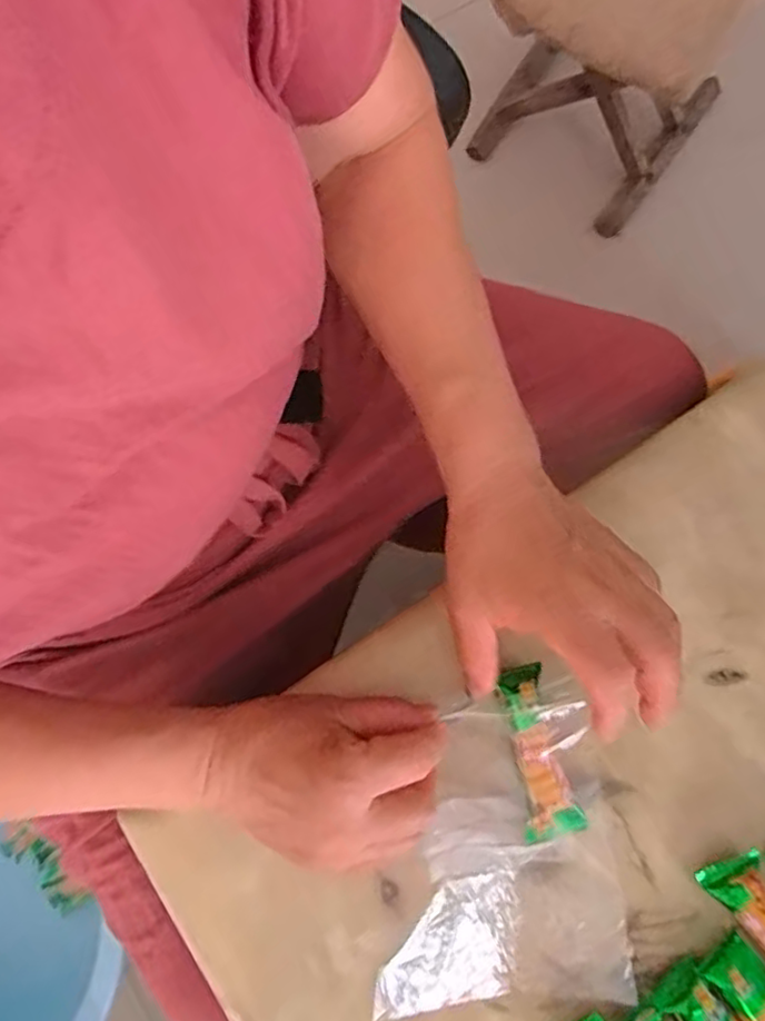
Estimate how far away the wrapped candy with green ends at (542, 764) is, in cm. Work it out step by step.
Opposite edges: (515, 665), (558, 837)
Actual size ≈ 9.1 cm
Size in pixels = sqrt((558 - 515)^2 + (837 - 665)^2) = 177 px
Focal length ≈ 690 px
Depth = focal length * actual size / size in pixels = 690 * 9.1 / 177 = 35.5 cm
